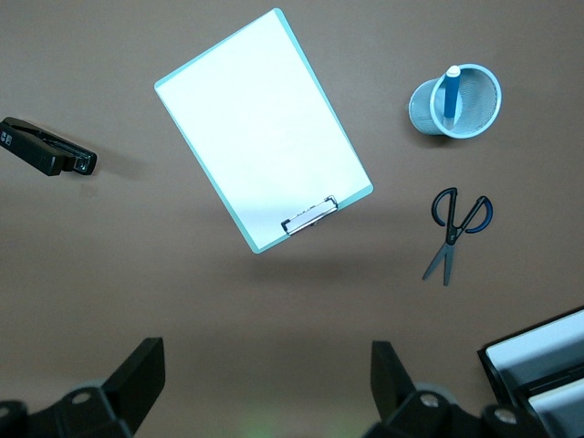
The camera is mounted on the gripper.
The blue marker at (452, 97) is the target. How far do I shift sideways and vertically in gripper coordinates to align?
It's 22.1 centimeters right and 18.6 centimeters up.

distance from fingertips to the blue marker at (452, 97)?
About 43.0 centimeters from the blue marker at (452, 97).

